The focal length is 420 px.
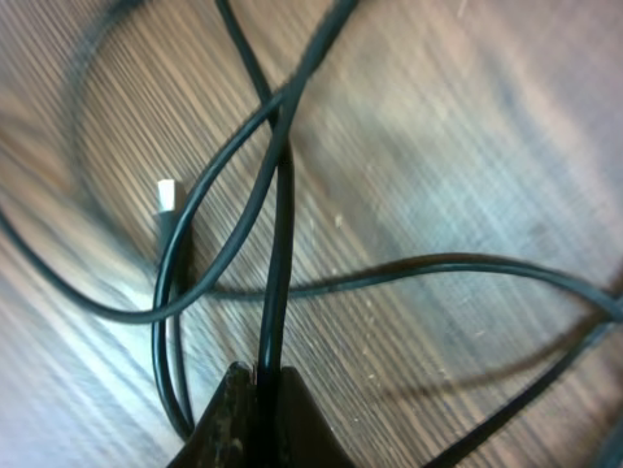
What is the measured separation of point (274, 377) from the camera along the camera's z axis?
0.088 m

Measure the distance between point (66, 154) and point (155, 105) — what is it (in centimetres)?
4.6

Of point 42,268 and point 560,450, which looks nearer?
point 560,450

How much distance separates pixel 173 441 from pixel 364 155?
141mm

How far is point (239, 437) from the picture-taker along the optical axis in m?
0.062

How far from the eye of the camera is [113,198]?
0.170 m

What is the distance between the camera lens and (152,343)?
171 mm

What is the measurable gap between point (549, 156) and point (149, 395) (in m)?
0.179

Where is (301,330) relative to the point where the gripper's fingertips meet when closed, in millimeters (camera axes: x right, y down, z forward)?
(5, 3, 69)

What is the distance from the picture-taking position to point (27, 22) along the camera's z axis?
6.71 inches

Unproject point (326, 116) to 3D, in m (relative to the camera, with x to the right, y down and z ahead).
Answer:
(0.005, -0.044, 0.158)

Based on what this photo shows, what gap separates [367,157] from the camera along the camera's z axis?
157mm

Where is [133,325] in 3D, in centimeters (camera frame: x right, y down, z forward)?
(-7.6, 3.9, 17.2)

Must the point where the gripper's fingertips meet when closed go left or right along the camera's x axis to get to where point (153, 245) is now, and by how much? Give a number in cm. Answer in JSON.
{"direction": "left", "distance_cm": 5.7}

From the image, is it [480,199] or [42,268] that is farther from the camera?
[42,268]

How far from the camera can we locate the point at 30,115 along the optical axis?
17.3 cm

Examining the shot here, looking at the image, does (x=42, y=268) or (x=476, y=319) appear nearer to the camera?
(x=476, y=319)

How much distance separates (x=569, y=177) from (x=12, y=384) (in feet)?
0.799

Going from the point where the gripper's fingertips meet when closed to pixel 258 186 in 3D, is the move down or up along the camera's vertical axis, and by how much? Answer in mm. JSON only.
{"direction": "up", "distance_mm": 52}

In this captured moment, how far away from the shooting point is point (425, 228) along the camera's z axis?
0.512 ft

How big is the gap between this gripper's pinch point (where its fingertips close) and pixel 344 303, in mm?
70

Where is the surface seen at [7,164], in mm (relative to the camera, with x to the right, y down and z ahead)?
(-136, -31, 176)

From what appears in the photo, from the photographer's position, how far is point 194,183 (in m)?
0.166

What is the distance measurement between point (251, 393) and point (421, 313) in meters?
0.096

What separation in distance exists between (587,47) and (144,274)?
181 mm
